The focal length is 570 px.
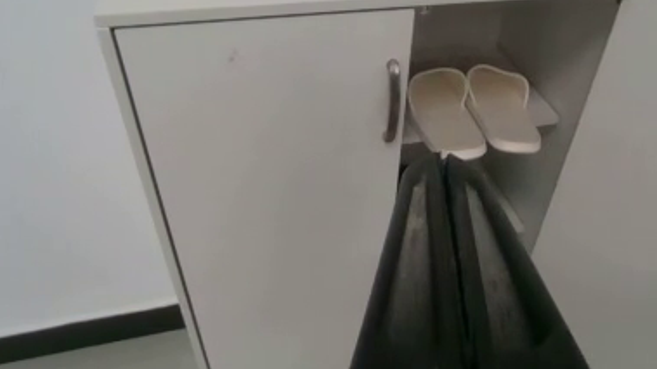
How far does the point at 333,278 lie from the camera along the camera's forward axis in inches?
26.53

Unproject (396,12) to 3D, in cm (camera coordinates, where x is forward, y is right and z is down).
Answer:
(46.6, 5.6, -14.1)

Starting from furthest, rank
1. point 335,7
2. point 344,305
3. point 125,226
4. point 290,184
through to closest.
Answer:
point 125,226 > point 344,305 > point 290,184 > point 335,7

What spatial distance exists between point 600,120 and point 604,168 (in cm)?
6.6

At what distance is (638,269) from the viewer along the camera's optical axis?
2.263ft

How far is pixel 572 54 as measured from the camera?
25.28 inches

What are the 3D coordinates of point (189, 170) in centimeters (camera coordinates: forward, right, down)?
(51.7, -11.9, -1.2)

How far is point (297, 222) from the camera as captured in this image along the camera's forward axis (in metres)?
0.596

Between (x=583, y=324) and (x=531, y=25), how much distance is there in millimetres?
435

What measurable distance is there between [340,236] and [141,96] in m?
0.262

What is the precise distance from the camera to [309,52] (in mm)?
471

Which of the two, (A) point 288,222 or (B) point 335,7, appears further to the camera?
(A) point 288,222

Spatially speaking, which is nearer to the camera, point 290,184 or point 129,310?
point 290,184

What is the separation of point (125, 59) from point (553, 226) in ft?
1.782

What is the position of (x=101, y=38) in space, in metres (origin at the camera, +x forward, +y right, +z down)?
(0.422, -0.157, -0.102)

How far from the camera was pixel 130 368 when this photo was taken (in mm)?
1016

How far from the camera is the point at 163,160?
1.650ft

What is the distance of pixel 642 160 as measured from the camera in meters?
0.606

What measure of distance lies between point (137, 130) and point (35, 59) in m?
0.322

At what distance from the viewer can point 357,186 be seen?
1.911 ft

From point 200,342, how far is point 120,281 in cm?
35.2

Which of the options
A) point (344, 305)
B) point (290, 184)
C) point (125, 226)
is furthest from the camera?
point (125, 226)

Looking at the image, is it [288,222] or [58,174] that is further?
[58,174]
